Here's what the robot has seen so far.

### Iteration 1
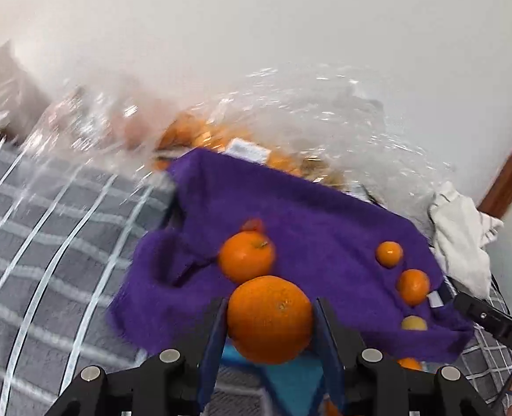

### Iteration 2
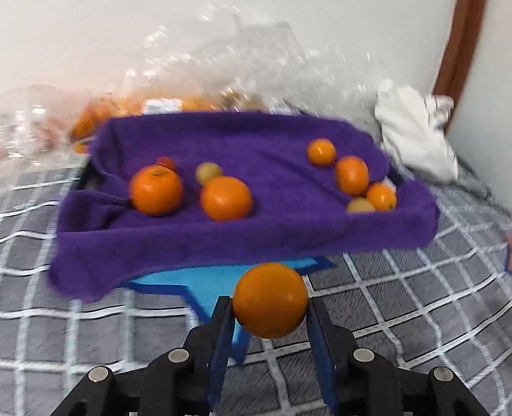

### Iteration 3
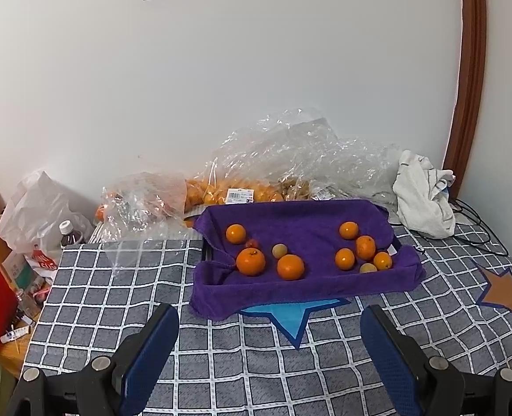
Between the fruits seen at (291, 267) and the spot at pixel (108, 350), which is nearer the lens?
That's the spot at pixel (108, 350).
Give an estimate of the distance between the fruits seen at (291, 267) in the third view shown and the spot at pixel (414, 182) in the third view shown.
The distance is about 13.6 inches.
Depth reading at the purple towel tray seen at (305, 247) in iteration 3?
Its depth is about 17.9 inches.
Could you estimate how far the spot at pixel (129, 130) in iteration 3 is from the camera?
22.4 inches, roughly.
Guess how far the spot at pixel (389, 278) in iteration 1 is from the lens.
I'd say 11.2 inches.
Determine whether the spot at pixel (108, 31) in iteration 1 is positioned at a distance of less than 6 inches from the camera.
No
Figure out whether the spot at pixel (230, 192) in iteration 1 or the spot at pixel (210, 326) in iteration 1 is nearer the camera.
The spot at pixel (210, 326) in iteration 1, it seems.
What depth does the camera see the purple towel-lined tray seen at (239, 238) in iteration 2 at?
7.0 inches from the camera.
